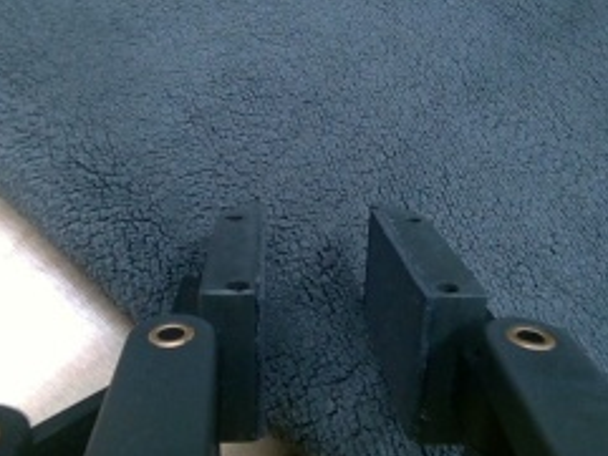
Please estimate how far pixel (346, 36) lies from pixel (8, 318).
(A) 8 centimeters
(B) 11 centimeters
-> (B) 11 centimeters
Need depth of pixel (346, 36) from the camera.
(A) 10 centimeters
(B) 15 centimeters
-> (B) 15 centimeters
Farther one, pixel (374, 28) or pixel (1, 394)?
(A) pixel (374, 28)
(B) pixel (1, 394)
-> (A) pixel (374, 28)
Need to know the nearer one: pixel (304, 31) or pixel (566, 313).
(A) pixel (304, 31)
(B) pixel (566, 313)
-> (B) pixel (566, 313)
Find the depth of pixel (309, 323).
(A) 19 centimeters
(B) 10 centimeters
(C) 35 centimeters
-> (B) 10 centimeters
